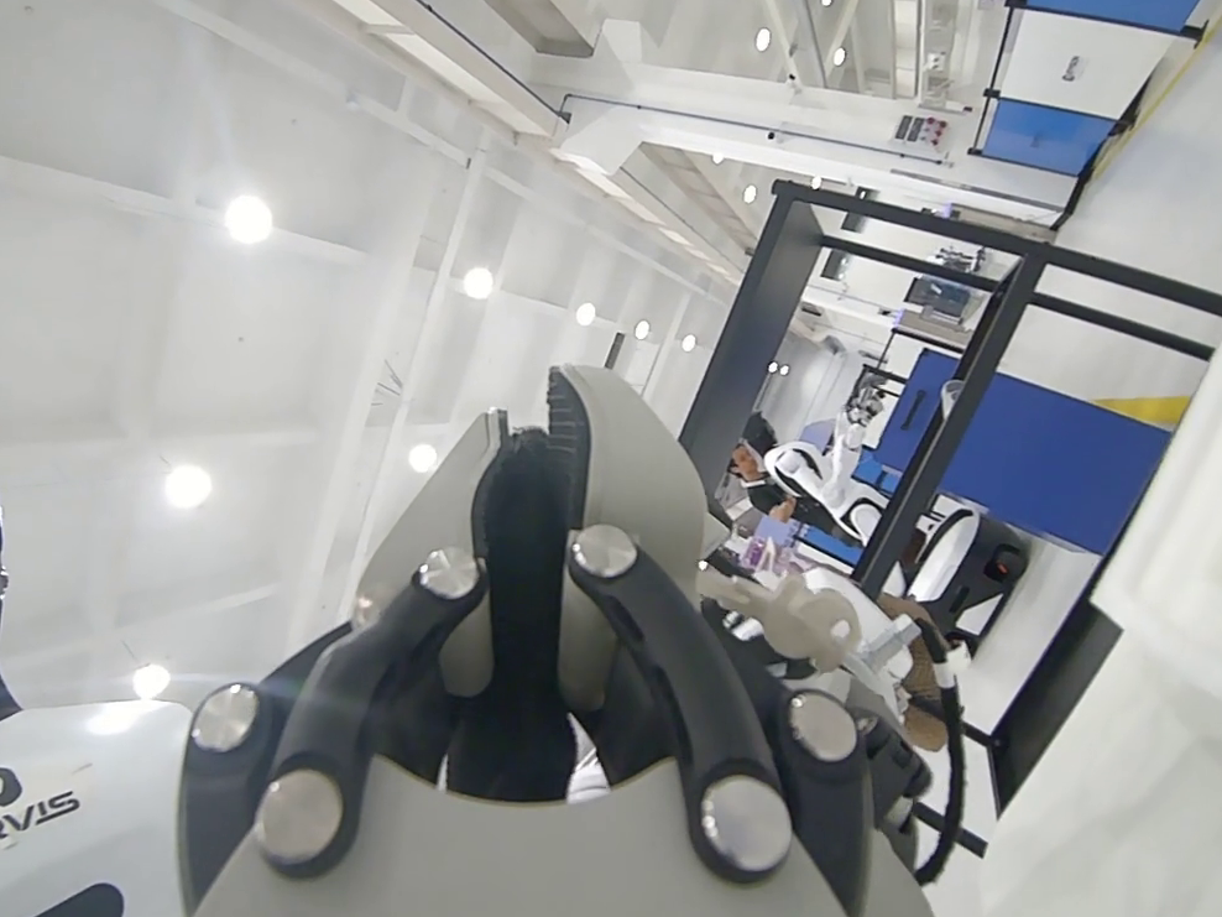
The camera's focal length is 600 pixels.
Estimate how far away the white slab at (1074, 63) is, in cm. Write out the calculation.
Physical size ≈ 69.9 cm
Edge pixels: (1011, 51), (1145, 77)
Apparent size = √((1145 − 1011)² + (77 − 51)²) = 136 px
Distance from the camera = focal length × physical size / apparent size = 600 × 69.9 / 136 = 308.4 cm
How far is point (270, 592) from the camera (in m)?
3.83
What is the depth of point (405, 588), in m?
0.09
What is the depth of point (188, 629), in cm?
350.6
